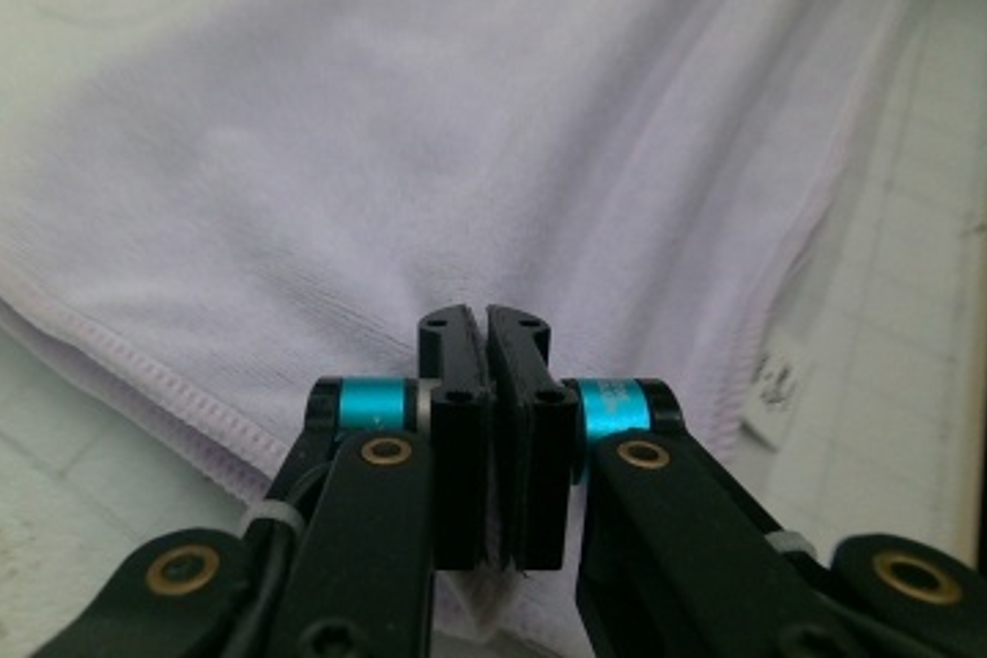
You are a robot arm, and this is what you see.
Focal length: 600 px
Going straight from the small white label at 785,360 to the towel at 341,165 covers 13 centimeters.
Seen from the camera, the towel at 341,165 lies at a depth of 17 centimeters.
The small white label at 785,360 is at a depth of 15 centimeters.
